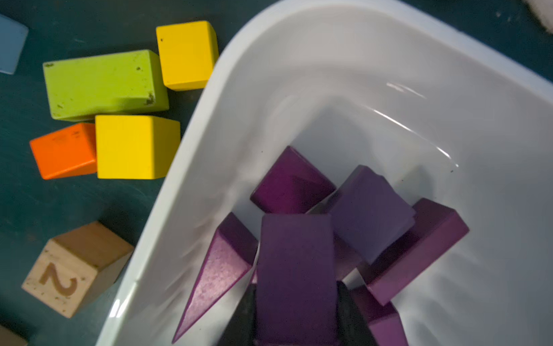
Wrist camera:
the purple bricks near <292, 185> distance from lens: 4.6 in.
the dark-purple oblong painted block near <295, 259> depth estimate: 3.3 in.
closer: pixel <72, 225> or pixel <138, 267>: Pixel <138, 267>.
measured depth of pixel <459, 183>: 5.4 in.
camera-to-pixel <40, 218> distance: 6.1 in.
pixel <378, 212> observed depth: 3.9 in.
